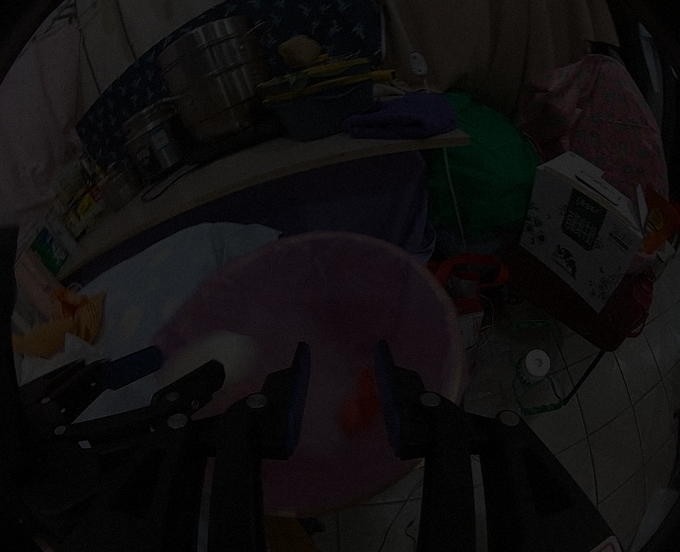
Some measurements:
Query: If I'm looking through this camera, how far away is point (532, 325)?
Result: Approximately 41.9cm
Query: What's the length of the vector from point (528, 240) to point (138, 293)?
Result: Approximately 77.9cm
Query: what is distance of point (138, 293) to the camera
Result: Approximately 32.0cm
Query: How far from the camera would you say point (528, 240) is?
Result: Approximately 50.8cm
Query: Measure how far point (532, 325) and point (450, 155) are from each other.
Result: Approximately 39.3cm
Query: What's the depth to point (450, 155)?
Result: Approximately 49.8cm
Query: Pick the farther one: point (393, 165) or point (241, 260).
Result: Point (393, 165)
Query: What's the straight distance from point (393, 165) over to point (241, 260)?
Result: Approximately 38.0cm
